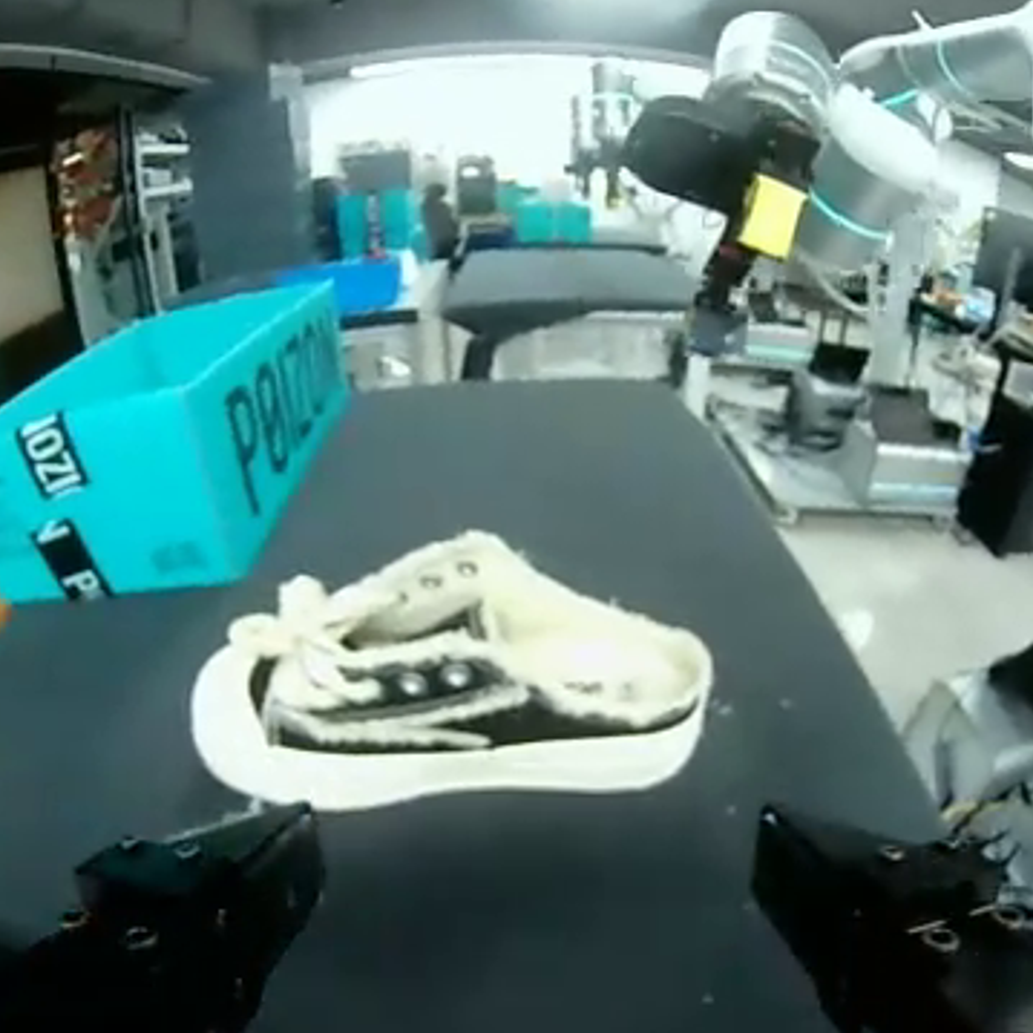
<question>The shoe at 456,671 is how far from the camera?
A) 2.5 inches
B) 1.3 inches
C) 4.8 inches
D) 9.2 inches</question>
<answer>D) 9.2 inches</answer>
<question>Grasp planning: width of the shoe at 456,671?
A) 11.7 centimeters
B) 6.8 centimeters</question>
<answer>A) 11.7 centimeters</answer>
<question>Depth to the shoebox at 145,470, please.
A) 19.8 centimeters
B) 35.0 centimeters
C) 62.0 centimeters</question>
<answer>B) 35.0 centimeters</answer>
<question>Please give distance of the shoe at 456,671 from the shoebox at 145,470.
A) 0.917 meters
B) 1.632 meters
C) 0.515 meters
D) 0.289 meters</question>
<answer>D) 0.289 meters</answer>
